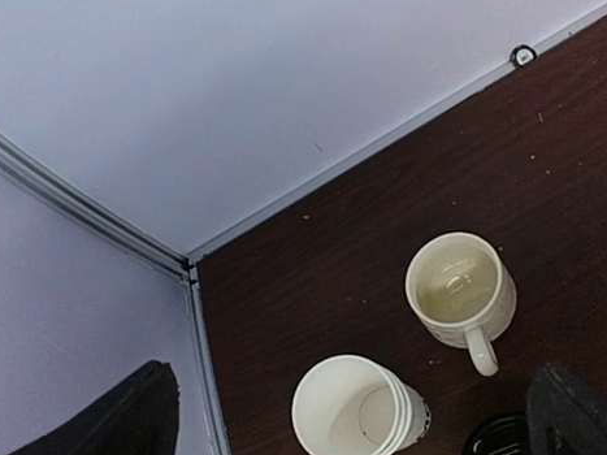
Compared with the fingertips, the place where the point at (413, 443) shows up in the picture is lower.
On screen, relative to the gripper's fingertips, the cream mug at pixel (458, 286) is higher.
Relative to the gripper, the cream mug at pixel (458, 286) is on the right.
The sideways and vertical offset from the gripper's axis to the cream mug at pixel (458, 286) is 0.111 meters to the right and 0.212 meters down.
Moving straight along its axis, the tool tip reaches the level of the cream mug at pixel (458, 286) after 0.291 meters.
